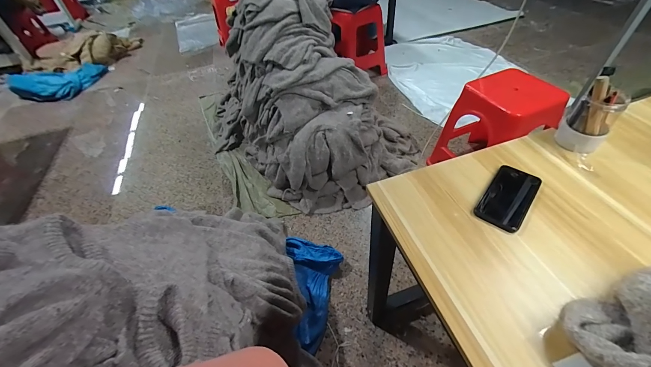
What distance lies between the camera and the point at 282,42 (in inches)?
55.20

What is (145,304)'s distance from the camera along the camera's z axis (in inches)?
20.03

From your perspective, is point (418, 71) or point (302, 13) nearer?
point (302, 13)

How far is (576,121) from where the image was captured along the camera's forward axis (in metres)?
0.622

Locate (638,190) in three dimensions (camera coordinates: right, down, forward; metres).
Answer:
(0.593, 0.013, 0.537)

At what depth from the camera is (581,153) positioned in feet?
1.931

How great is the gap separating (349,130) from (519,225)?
0.922 meters

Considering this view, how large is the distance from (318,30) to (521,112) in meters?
1.050

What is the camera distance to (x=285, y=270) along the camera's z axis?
961 mm

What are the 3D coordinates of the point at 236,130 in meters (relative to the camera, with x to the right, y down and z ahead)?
(-0.564, -0.338, 1.801)

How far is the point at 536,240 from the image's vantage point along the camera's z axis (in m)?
0.492

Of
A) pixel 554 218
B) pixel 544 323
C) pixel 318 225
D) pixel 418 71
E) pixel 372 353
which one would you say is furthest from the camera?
pixel 418 71

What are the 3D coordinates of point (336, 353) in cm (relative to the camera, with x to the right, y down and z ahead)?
(4.0, 60.3, 100.8)

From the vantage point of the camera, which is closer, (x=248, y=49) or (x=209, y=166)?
(x=248, y=49)

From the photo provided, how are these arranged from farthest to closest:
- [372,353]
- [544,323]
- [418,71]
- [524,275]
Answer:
[418,71] → [372,353] → [524,275] → [544,323]

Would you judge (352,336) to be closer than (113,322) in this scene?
No

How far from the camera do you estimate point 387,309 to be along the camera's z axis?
1.017 meters

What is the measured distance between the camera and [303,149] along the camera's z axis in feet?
4.282

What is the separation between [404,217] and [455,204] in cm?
10.6

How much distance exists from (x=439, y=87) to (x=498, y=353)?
77.28 inches

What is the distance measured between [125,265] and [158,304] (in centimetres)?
12.6

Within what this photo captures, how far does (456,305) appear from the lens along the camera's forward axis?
1.444 ft

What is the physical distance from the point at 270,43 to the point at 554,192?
4.341 feet
